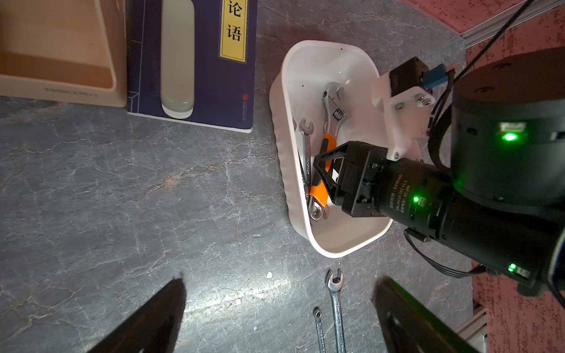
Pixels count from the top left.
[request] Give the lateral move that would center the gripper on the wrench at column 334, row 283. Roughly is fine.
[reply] Right by 3 in
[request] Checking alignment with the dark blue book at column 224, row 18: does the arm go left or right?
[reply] Left
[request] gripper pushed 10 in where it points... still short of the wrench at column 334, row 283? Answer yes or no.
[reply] No
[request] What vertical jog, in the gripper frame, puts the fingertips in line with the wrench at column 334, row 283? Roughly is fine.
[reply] Down by 8 in
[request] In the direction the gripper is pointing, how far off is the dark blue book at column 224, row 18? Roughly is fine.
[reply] 9 in
